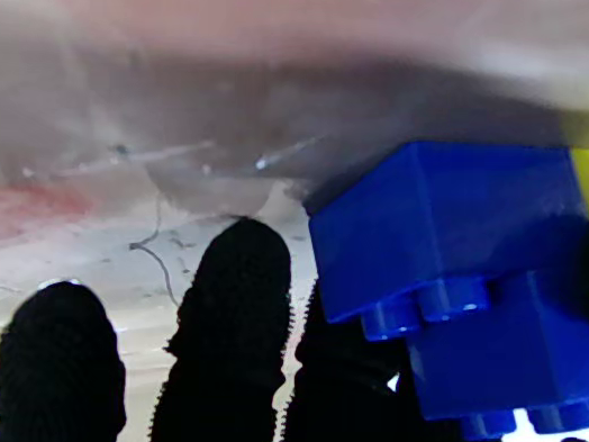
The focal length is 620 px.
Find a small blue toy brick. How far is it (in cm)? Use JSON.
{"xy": [444, 219], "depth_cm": 7.8}
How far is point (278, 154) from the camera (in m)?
0.082
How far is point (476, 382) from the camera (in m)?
0.085
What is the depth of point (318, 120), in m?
0.075
